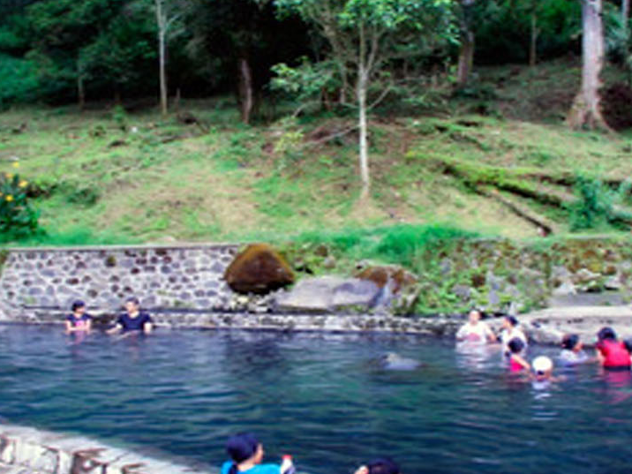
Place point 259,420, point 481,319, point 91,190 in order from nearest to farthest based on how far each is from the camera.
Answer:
1. point 259,420
2. point 481,319
3. point 91,190

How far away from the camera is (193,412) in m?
8.61

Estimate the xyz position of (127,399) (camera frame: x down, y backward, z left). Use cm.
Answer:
(186, -936, 216)

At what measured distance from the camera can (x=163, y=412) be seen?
8642 millimetres

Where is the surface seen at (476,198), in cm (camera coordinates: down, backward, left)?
(-95, -2000, -391)

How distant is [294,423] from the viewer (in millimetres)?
8081

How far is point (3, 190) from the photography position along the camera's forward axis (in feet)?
63.7

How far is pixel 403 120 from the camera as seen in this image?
23.8 m

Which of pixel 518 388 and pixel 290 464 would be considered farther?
pixel 518 388

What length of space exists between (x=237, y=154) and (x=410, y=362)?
13201mm

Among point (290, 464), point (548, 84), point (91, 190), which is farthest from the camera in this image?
point (548, 84)

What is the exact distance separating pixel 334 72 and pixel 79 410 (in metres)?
13.2

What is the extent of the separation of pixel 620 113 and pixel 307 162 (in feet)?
40.0

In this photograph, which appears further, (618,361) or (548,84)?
(548,84)

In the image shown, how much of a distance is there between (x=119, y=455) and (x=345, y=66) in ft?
53.7

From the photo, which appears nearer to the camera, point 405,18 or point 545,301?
point 545,301

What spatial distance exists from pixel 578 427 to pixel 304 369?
13.6ft

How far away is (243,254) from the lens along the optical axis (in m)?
15.9

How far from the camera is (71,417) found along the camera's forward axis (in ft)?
27.8

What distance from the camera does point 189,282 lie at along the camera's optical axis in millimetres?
16254

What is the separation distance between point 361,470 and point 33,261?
509 inches

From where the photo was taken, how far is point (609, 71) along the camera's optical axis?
3182 centimetres

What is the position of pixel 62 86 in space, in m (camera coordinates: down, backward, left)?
(-6.02, -32.75, 10.12)
